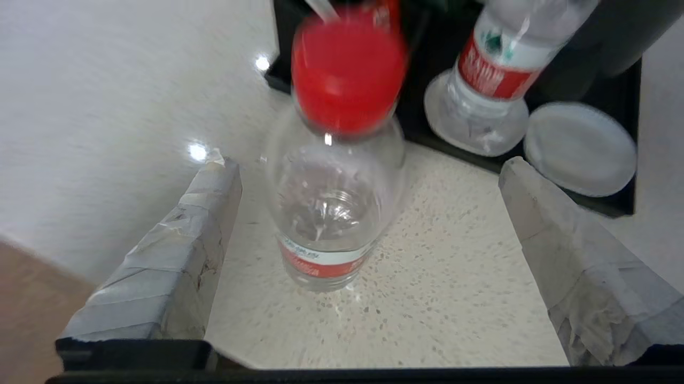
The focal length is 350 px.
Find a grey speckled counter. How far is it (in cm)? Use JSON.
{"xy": [454, 278], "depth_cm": 27.0}
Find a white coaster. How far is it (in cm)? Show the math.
Position in the image: (579, 150)
Opposite edges: (527, 128), (636, 169)
Size in pixels = sqrt((636 - 527)^2 + (169 - 128)^2) = 116 px
Physical size ≈ 9.8 cm
Distance from the camera = focal length * physical size / size in pixels = 350 * 9.8 / 116 = 29.6 cm
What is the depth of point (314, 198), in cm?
13.3
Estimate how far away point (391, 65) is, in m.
0.092
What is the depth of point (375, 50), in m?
0.093
